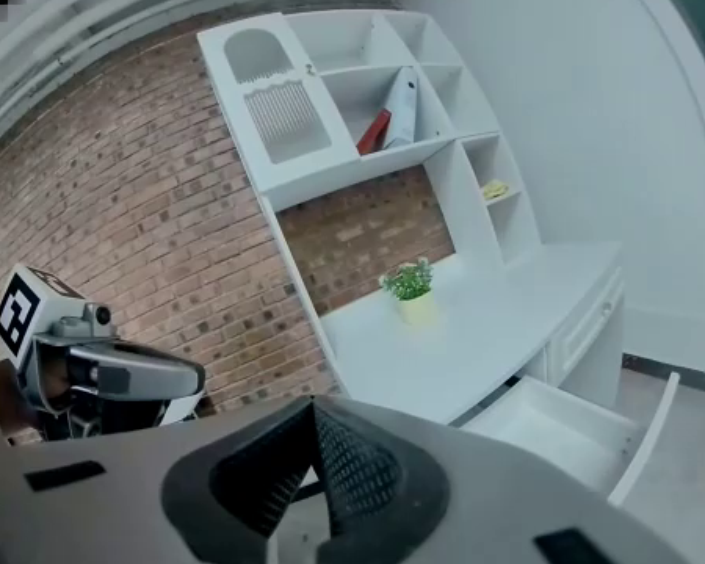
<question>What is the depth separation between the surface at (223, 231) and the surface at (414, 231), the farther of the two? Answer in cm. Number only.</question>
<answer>24.1</answer>
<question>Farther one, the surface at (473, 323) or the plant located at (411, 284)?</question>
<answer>plant located at (411, 284)</answer>
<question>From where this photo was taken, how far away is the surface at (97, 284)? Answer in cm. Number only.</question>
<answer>64.8</answer>
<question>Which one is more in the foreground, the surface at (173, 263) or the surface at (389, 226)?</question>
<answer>surface at (173, 263)</answer>
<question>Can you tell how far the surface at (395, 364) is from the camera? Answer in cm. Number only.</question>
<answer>53.9</answer>
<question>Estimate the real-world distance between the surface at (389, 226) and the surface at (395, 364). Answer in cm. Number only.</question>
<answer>65.0</answer>
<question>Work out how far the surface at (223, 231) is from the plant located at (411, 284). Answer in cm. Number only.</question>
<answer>71.1</answer>
